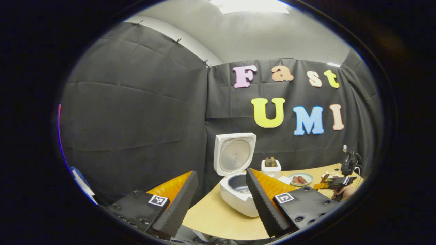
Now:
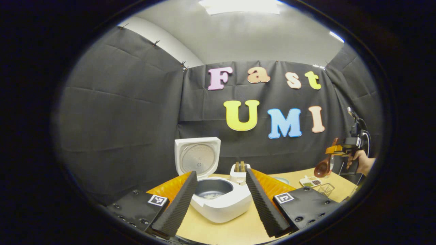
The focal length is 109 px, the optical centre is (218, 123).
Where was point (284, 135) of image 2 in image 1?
[308, 132]
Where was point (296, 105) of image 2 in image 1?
[318, 103]
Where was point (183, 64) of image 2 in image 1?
[205, 63]
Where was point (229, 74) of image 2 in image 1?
[253, 72]
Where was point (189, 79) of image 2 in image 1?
[214, 76]
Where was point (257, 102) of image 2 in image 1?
[283, 100]
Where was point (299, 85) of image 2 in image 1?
[320, 84]
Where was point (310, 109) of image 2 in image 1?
[331, 107]
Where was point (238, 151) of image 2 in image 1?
[265, 148]
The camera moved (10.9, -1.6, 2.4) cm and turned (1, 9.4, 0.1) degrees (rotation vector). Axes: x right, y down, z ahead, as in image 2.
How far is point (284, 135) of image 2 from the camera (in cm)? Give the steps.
In image 1: (308, 132)
Lens distortion: too large to triangulate
Depth ≈ 91.2 cm
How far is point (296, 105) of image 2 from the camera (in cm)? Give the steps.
In image 1: (318, 103)
Lens distortion: too large to triangulate
Depth ≈ 90.2 cm
